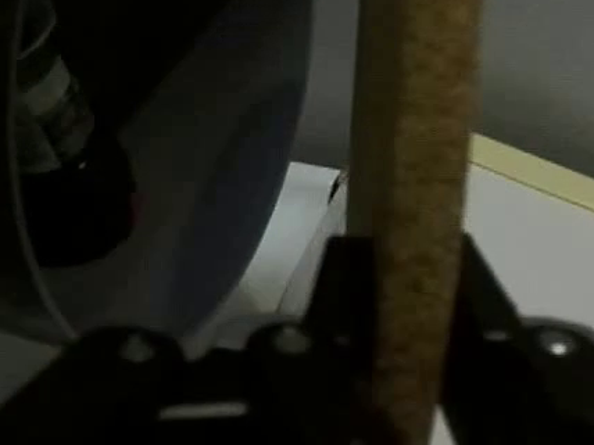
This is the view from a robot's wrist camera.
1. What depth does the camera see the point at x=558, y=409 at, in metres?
It's about 0.112 metres away.
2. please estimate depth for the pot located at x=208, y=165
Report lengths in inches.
It's roughly 13.7 inches from the lens.
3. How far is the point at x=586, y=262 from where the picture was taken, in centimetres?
42.0 centimetres or so.
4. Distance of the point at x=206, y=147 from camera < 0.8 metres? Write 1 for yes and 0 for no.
1
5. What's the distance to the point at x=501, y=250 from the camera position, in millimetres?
Somewhere near 419 millimetres.
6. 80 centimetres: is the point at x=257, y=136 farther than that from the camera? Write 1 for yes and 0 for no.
0
